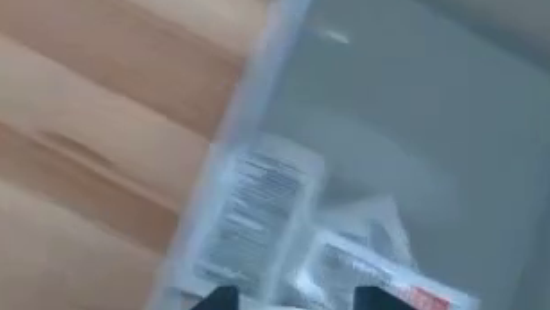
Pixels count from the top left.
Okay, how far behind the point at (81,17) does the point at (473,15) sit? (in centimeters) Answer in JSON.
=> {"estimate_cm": 3.2}
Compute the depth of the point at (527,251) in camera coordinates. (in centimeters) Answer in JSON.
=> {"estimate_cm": 22.2}
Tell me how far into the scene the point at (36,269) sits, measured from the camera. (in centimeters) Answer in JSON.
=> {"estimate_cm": 18.2}
